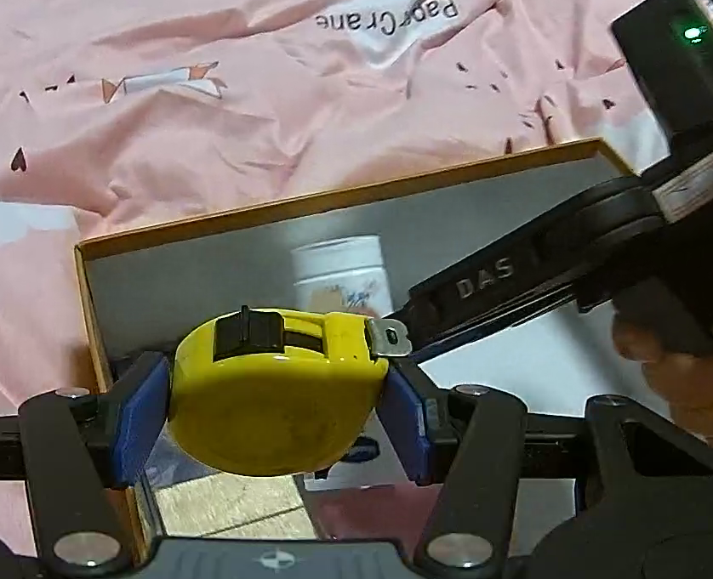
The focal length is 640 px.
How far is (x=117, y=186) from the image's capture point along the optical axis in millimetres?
376

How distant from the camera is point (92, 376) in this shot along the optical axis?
0.282 meters

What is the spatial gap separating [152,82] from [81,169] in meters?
0.104

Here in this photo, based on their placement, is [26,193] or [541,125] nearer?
[26,193]

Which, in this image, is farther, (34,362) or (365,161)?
(365,161)

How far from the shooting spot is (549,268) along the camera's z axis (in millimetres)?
177

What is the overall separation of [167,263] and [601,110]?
0.401m

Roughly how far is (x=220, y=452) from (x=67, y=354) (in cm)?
17.6

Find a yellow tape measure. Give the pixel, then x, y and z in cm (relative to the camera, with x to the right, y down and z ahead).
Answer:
(276, 394), at (-1.6, 2.1, 12.5)

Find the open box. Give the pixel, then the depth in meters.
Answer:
[358, 197], 0.290 meters

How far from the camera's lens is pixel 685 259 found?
186 mm

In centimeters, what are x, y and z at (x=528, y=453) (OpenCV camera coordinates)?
(2.8, 2.6, 9.6)

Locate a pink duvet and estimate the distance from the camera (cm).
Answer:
(103, 27), 48.5 cm

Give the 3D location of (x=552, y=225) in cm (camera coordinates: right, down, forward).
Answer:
(5.6, -1.7, 17.5)

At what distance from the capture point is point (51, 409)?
9.1 centimetres

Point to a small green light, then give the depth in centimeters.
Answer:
(693,34), 16.2 centimeters

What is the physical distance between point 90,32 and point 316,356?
1.563 ft

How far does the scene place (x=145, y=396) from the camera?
110mm

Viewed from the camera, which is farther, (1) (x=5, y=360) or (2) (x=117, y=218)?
(2) (x=117, y=218)

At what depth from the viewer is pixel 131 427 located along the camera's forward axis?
10.1 centimetres

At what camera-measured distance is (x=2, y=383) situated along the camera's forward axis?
24.2cm
